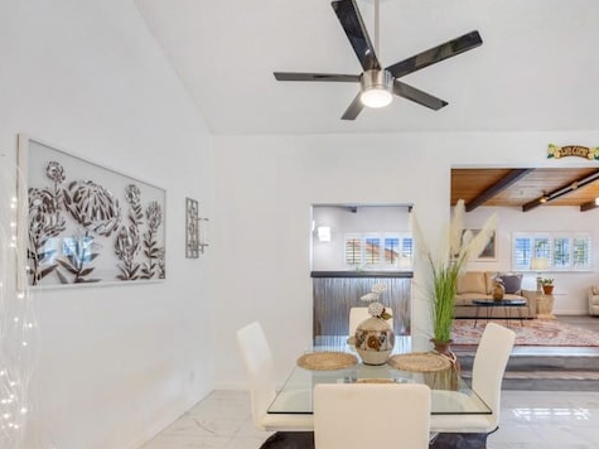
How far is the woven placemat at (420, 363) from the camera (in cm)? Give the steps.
Opposite edges: (389, 362), (452, 362)
Physical size ≈ 36.9 cm
Size in pixels = 452 − 389 = 63 px
Focal length ≈ 380 px
Depth = focal length × physical size / size in pixels = 380 × 36.9 / 63 = 222.6 cm
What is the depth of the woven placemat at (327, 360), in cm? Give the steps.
Opposite edges: (296, 361), (358, 361)
Physical size ≈ 37.1 cm
Size in pixels = 358 − 296 = 62 px
Depth = focal length × physical size / size in pixels = 380 × 37.1 / 62 = 227.4 cm
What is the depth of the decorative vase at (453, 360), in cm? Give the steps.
Opposite edges: (436, 339), (455, 390)
Physical size ≈ 29.3 cm
Size in pixels = √((455 − 436)² + (390 − 339)²) = 54 px
Depth = focal length × physical size / size in pixels = 380 × 29.3 / 54 = 206.2 cm
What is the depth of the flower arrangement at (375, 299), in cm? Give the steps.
Opposite edges: (378, 283), (388, 320)
Physical size ≈ 22.0 cm
Size in pixels = √((388 − 378)² + (320 − 283)²) = 38 px
Depth = focal length × physical size / size in pixels = 380 × 22.0 / 38 = 220.0 cm
